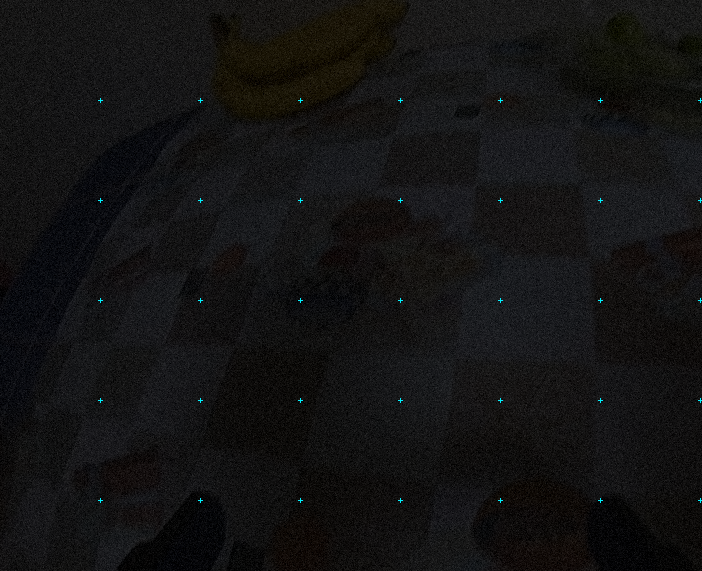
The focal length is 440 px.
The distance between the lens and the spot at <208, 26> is 47 cm.
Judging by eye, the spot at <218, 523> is 9 cm from the camera.
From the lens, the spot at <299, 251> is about 28 cm away.
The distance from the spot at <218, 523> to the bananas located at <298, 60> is 40 cm.
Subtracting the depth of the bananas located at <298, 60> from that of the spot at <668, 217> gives -18 cm.
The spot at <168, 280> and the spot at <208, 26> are 37 cm apart.
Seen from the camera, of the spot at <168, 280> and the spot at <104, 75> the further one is the spot at <104, 75>.
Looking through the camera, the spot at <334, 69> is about 40 cm away.
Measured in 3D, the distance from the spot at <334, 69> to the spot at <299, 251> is 22 cm.
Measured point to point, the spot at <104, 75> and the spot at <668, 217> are 73 cm apart.
